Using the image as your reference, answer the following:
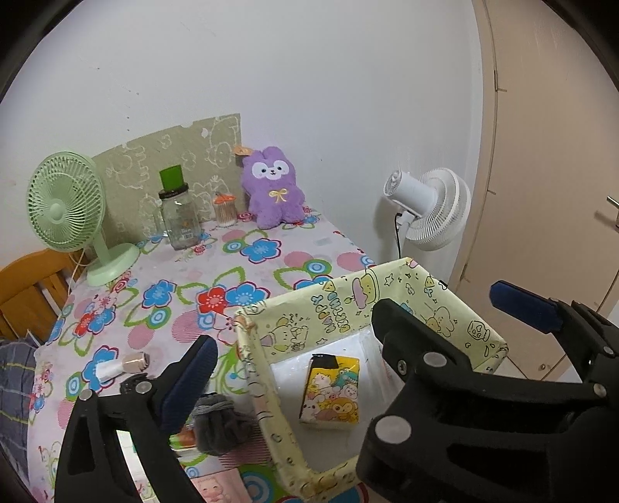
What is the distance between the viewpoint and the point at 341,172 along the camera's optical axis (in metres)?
0.70

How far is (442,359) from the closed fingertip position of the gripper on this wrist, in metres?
0.08

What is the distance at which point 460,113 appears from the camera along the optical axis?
2.379ft

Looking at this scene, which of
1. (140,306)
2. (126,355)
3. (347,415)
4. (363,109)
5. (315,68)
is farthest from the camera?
(363,109)

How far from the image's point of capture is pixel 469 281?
3.652 feet

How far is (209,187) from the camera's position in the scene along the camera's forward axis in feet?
1.88

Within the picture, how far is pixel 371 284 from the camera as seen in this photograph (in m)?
0.24

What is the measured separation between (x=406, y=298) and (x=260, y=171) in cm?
44.4

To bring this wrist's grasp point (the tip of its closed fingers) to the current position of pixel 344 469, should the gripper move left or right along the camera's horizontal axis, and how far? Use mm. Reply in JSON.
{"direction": "right", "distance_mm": 17}

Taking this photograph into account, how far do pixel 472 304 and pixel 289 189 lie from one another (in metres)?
1.18

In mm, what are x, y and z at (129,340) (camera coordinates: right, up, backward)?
(-282, -108, -275)

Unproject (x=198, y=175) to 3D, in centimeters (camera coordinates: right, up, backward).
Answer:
(-30.0, 25.0, -54.3)

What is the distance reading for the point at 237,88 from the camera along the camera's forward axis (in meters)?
0.46

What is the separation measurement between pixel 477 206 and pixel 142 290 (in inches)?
52.04

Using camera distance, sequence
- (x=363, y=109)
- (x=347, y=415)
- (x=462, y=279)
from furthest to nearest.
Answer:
1. (x=462, y=279)
2. (x=363, y=109)
3. (x=347, y=415)

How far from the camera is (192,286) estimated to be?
0.38m

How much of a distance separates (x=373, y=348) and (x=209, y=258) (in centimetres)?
35.8

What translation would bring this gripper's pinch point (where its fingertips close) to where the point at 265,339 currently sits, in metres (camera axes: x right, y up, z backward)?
(-0.044, -0.031, -0.088)

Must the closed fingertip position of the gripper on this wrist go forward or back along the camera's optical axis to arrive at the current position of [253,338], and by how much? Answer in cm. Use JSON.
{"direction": "forward", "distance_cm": 6.6}

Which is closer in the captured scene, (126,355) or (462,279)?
(126,355)

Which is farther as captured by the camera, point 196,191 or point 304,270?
point 196,191

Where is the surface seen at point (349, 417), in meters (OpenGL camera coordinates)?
(0.032, -0.125, -0.173)

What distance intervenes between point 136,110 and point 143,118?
0.107 feet

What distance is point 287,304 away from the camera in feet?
0.68

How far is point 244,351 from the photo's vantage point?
0.523 ft

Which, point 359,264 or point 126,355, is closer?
point 126,355
